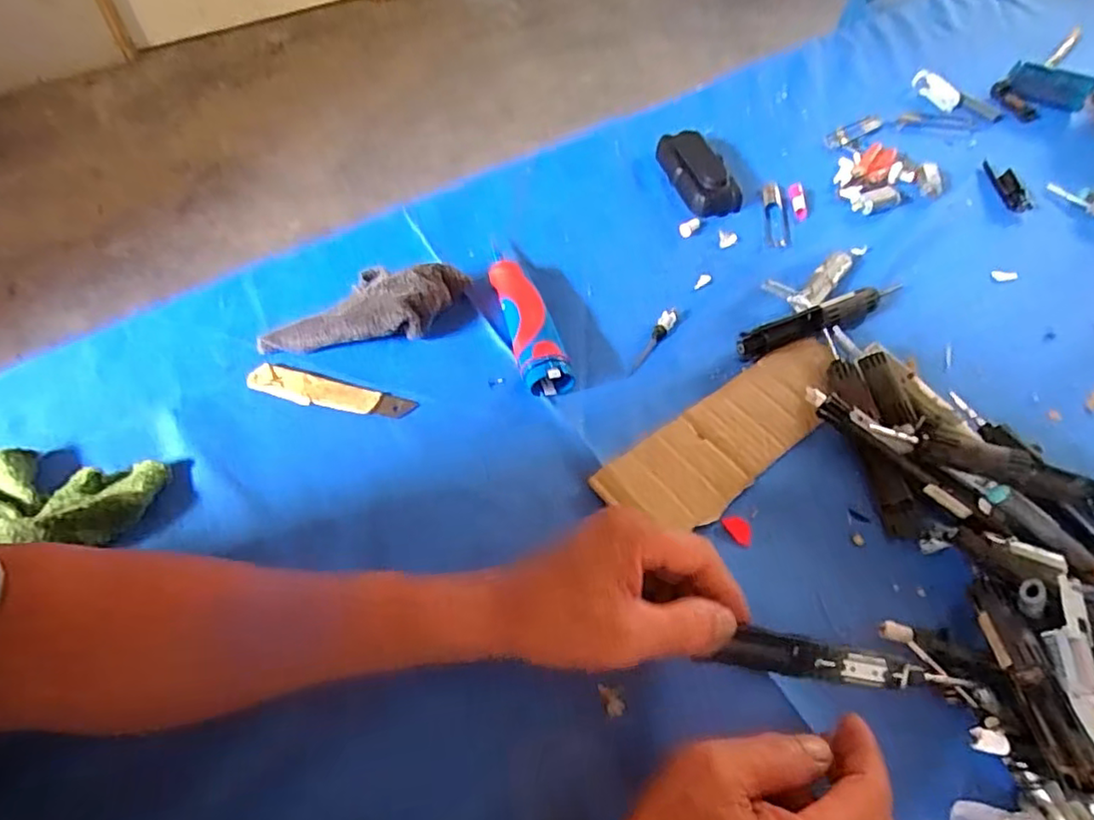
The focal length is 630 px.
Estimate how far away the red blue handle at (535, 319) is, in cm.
47.5
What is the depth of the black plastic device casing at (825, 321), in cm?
49.7
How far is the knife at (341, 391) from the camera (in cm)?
44.6
